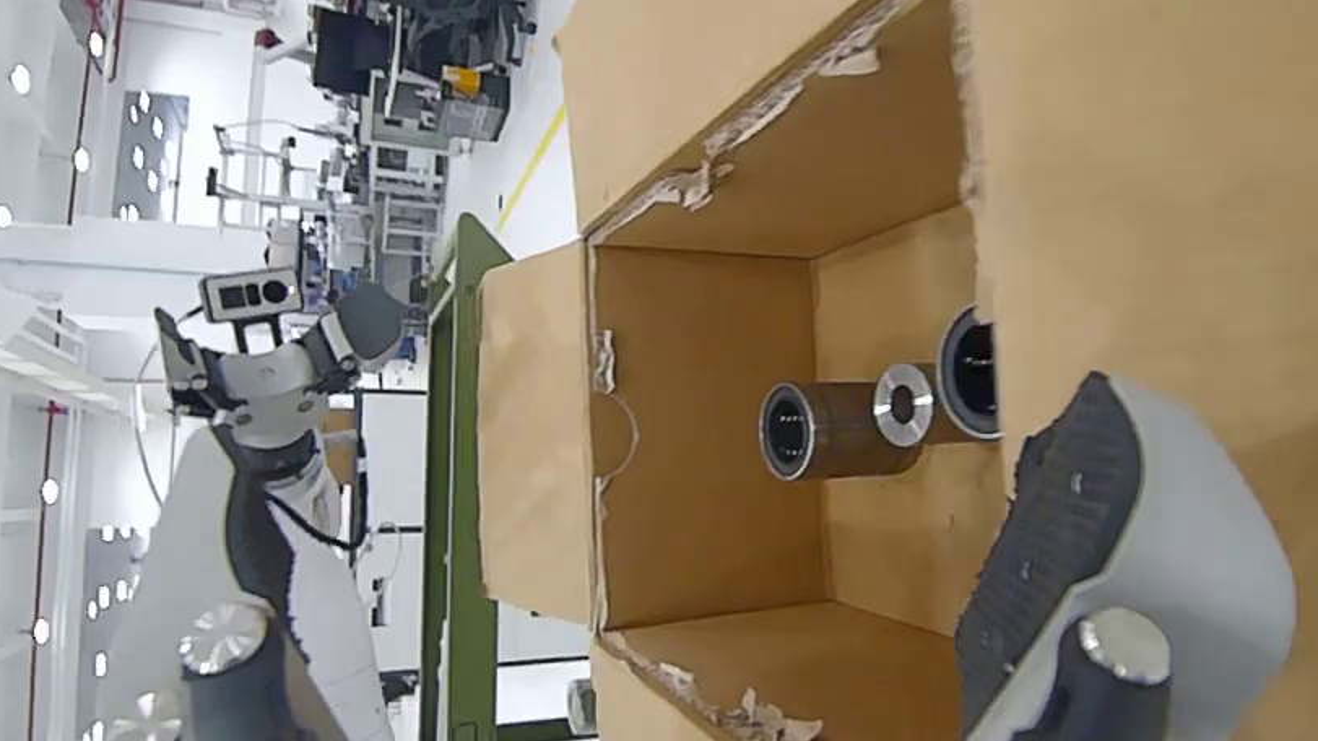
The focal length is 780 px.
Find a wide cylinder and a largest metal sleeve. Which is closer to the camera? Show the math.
Wide cylinder: pixel (964, 364), depth ~ 29.3 cm
Largest metal sleeve: pixel (819, 431), depth ~ 38.2 cm
Compare the depths: 29.3 < 38.2
Closer to the camera: wide cylinder
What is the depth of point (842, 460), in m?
0.390
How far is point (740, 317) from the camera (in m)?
0.480
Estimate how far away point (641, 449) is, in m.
0.449
